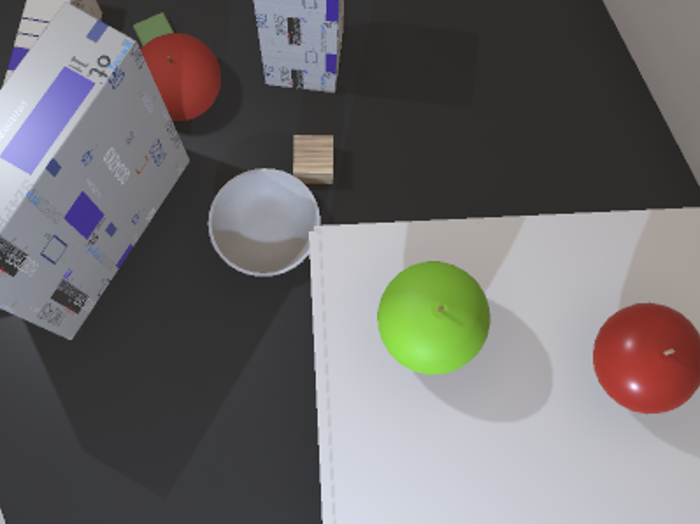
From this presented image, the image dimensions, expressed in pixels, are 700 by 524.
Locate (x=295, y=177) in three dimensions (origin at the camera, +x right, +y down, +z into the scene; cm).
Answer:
(-5.2, -8.0, 91.8)

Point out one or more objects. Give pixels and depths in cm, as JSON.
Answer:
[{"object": "bowl", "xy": [264, 221], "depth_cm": 93.4}, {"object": "cube", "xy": [313, 158], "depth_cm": 91.2}]

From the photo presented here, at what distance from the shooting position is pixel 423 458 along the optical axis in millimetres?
611

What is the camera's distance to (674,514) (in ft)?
1.996

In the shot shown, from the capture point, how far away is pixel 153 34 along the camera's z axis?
3.136ft

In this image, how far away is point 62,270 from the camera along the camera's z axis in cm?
78.5

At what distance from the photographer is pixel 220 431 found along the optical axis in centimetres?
89.8

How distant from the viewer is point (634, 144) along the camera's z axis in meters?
0.964

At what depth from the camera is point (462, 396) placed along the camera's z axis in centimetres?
61.9

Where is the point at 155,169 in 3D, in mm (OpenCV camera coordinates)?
(-172, -83, 861)

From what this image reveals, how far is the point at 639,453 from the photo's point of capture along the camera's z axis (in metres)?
0.615
